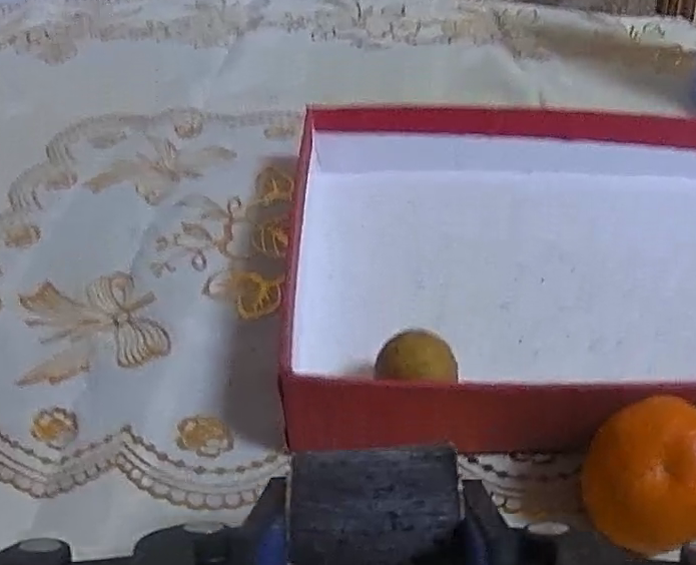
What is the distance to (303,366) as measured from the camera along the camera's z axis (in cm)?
25.6

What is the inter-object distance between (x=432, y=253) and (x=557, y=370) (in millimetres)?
80

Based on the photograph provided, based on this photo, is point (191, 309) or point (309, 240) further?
point (309, 240)

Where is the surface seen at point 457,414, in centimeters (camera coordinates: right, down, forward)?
(3.2, 3.8, 21.3)

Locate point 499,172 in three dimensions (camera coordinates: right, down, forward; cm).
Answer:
(7.5, -5.5, 36.6)

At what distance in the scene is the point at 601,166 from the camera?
365 millimetres

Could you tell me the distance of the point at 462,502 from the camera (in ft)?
0.427

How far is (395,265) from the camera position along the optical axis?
304 millimetres

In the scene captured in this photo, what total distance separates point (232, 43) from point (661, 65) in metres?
0.331

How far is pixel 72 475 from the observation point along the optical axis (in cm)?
21.5

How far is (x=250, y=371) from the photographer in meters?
0.255

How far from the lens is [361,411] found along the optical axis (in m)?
0.212

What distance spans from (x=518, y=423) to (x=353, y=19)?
1.485 feet

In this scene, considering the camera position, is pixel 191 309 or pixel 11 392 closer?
pixel 11 392

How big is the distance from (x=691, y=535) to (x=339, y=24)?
0.486 metres

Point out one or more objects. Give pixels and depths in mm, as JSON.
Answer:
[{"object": "brown fruit", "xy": [418, 358], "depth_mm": 226}, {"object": "red tray", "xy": [569, 265], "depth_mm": 306}, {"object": "dark sugarcane chunk", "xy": [375, 525], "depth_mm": 129}]

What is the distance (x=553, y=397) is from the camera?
0.206 m
